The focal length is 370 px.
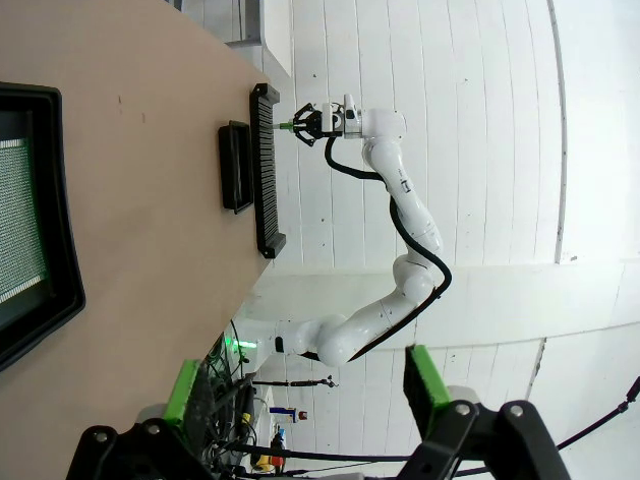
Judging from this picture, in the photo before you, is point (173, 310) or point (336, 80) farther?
point (336, 80)

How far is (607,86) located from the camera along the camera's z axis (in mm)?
1799

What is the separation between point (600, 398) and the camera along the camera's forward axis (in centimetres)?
230.0

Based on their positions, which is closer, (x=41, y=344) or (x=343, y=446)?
(x=41, y=344)

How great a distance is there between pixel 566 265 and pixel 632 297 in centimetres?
82.6

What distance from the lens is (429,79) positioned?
1924mm

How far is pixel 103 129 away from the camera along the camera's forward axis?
0.331 metres

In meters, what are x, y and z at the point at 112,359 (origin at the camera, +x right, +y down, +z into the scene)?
(-0.224, 0.128, 0.339)

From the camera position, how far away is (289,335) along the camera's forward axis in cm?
113.0

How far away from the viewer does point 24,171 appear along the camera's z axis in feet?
0.734

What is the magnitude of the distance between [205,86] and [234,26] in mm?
1739

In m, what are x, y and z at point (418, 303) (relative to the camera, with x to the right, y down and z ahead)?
(0.286, 0.183, 1.029)

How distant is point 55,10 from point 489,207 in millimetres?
2192

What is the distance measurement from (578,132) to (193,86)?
2.336m

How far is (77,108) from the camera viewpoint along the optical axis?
0.285 meters

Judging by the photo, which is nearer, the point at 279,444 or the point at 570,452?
the point at 279,444

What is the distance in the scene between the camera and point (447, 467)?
7.9cm

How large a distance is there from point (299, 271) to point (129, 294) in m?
1.853

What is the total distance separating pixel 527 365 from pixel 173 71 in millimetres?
2730

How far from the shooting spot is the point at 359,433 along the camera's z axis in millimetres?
2512

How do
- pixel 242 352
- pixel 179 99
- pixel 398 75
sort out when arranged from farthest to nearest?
pixel 398 75 → pixel 242 352 → pixel 179 99

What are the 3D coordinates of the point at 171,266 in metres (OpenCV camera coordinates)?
(-0.211, 0.038, 0.494)

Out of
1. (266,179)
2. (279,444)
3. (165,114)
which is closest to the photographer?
(165,114)
